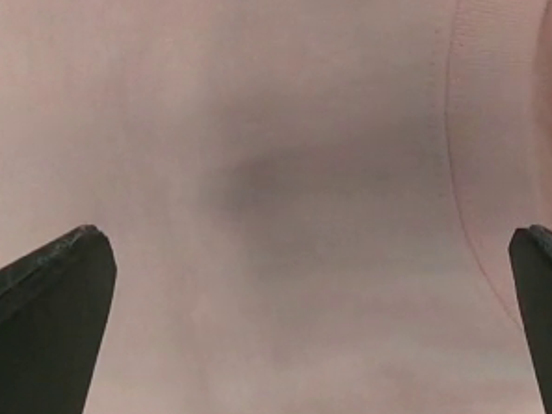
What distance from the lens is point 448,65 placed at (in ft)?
0.553

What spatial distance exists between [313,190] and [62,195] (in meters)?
0.065

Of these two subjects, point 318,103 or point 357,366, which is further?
point 357,366

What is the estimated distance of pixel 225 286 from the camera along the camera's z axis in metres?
0.198

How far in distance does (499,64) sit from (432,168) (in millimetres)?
30

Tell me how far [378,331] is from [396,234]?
1.15 inches

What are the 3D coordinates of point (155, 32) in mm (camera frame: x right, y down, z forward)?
(-28, -41, 172)

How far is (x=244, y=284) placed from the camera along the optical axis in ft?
0.647

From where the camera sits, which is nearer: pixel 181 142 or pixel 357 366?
pixel 181 142

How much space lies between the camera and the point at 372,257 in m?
0.190

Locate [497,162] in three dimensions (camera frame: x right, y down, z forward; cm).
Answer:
(5.4, -1.1, 17.7)

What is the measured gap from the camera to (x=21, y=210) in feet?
0.638

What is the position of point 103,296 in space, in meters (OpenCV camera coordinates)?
(-0.034, 0.017, 0.148)

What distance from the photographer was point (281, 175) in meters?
0.184

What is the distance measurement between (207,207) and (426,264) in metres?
0.059

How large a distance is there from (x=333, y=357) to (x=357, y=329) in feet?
0.037

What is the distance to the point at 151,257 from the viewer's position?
19.6 centimetres

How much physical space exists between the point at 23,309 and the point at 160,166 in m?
0.082

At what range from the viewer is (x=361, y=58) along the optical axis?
17.0 cm

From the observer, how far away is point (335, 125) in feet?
0.581
